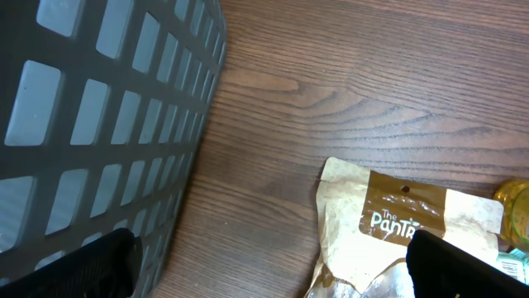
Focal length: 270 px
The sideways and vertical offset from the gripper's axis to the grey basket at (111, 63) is 6 cm left and 6 cm up.
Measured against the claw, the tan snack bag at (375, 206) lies right.
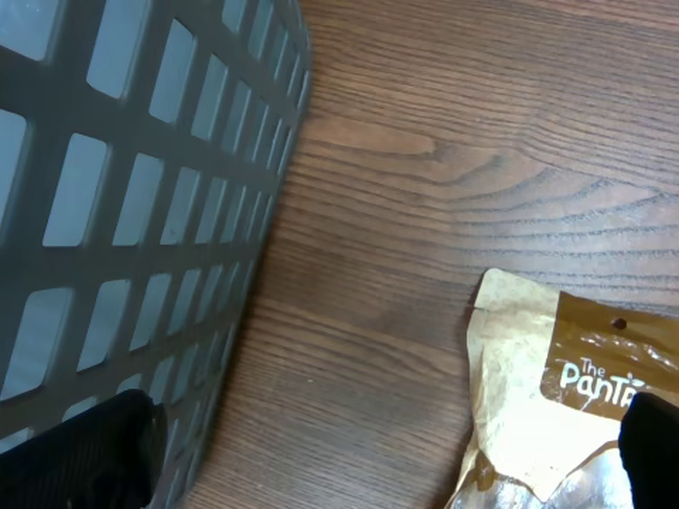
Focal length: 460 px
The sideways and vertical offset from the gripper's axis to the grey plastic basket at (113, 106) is 7 cm left and 5 cm up.
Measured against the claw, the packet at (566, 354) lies right.
